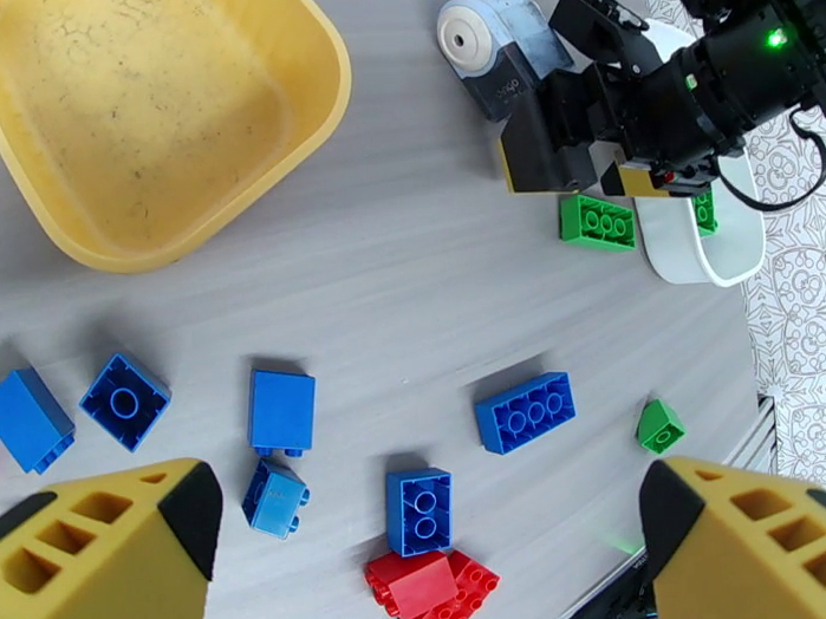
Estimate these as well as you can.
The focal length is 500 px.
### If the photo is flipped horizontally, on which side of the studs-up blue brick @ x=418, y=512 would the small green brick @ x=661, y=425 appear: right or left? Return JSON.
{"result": "left"}

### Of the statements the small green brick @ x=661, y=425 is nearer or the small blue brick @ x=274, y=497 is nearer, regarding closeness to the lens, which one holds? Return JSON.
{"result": "the small blue brick is nearer"}

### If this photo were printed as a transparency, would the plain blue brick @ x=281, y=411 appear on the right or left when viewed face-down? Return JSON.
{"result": "right"}

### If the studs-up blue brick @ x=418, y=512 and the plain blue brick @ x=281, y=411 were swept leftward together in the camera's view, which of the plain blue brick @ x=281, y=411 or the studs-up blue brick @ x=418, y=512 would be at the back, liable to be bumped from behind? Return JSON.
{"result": "the studs-up blue brick"}

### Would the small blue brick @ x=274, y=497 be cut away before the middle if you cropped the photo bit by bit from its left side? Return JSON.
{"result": "yes"}

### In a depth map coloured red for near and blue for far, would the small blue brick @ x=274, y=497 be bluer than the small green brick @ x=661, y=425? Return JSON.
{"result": "no"}

